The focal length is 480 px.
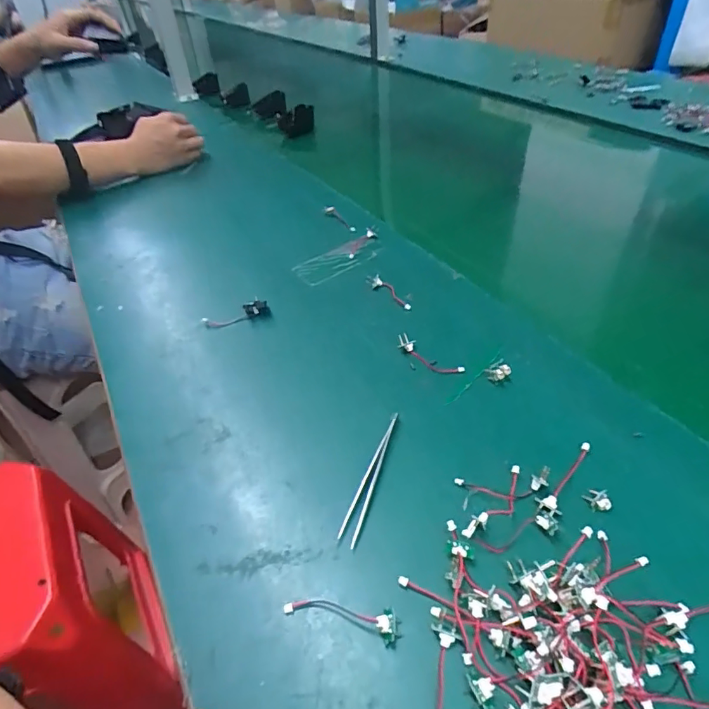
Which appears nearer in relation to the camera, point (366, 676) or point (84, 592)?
point (366, 676)

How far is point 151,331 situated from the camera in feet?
1.60

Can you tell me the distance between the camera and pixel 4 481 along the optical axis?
2.273 ft

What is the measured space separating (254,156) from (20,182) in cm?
43.2

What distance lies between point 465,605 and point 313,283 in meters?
0.36

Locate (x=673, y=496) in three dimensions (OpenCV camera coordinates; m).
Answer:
(0.198, 0.088, 0.300)

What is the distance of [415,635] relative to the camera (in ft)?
0.82

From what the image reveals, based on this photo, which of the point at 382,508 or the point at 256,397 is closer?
the point at 382,508

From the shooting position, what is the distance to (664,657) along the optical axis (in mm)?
231

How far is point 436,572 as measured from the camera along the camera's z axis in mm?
269

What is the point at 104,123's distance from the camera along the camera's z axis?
119.3 centimetres

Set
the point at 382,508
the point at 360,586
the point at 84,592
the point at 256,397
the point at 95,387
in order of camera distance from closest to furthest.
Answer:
the point at 360,586 < the point at 382,508 < the point at 256,397 < the point at 84,592 < the point at 95,387

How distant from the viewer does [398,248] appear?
1.807 feet

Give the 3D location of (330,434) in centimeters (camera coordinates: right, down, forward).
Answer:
(-1.8, 6.0, 36.2)

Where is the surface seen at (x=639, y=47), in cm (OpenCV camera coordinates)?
(129.7, -139.6, 220.0)

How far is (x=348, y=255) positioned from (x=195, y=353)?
20.6 centimetres

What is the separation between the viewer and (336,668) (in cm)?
24.3

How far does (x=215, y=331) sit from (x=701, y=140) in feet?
3.06

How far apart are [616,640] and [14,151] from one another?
0.92 m

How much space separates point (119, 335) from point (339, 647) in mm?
374

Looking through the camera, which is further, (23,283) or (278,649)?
(23,283)

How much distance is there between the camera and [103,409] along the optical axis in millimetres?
1510

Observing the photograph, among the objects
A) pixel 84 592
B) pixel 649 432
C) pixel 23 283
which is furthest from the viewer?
pixel 23 283
